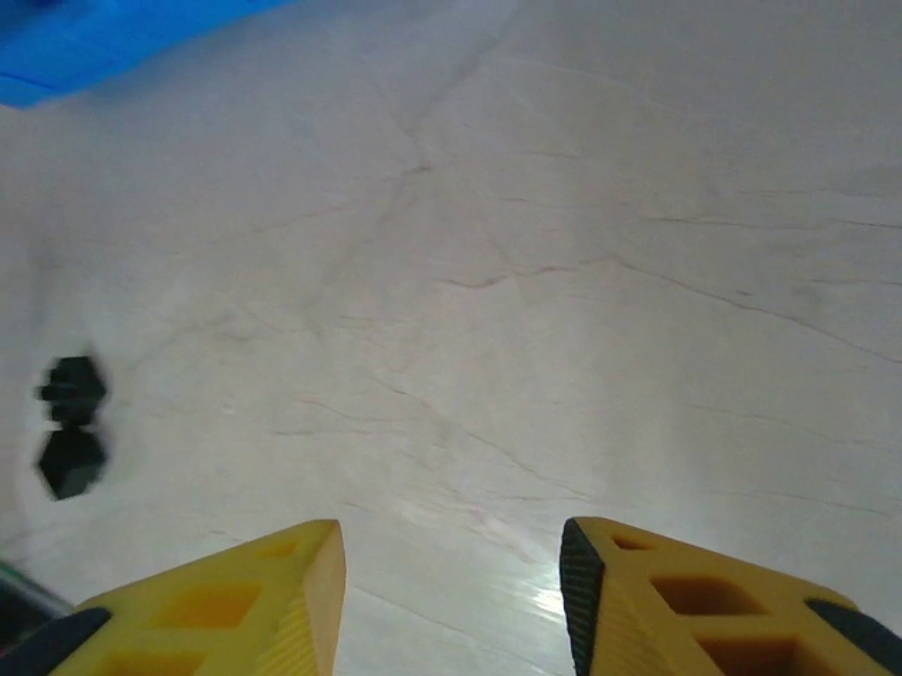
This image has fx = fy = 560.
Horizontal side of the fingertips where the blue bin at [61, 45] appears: left
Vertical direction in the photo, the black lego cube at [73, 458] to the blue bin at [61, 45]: up.
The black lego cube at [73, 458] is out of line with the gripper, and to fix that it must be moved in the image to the right.
